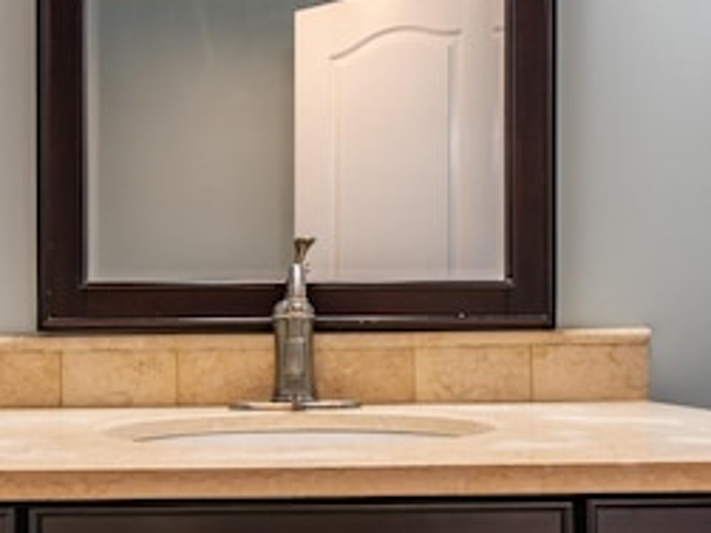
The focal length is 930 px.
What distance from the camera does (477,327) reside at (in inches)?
46.0

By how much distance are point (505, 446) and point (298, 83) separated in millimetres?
617

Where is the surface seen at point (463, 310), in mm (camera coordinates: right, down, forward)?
(134, 58, 1170)

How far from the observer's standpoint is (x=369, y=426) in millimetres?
1027

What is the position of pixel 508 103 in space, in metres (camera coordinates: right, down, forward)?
(0.19, -0.20, 1.19)

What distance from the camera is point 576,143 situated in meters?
1.21

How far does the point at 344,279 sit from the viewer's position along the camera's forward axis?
117cm

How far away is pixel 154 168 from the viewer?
1162 millimetres

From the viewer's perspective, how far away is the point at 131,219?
1.16 metres

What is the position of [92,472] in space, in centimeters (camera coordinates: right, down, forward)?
(-18, 14, 60)

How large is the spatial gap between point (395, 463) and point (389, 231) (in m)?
0.58

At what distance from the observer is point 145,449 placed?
0.70 m

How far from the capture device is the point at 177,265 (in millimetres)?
1159

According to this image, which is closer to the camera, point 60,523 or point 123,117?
point 60,523

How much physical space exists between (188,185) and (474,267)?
1.23ft

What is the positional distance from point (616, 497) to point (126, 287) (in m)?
0.71

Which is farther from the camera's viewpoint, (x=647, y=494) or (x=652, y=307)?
(x=652, y=307)

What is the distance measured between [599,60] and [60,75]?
680mm

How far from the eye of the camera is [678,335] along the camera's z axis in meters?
1.20

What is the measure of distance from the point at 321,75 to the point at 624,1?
400mm

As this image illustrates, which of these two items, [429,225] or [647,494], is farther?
[429,225]
